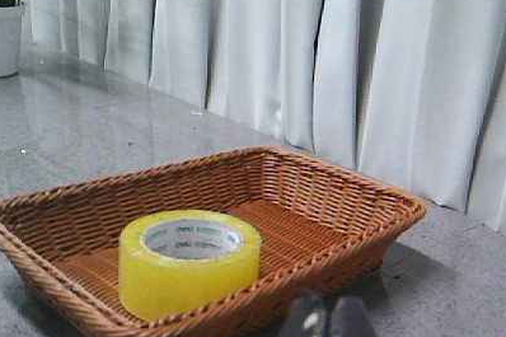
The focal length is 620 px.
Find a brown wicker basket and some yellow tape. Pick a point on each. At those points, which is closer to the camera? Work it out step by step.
Brown wicker basket: at (328, 223), depth: about 66.2 cm
Yellow tape: at (198, 268), depth: about 44.9 cm
Comparison: 44.9 < 66.2
Closer to the camera: yellow tape
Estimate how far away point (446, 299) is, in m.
0.572
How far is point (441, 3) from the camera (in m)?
0.715
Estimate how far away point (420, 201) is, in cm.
59.9
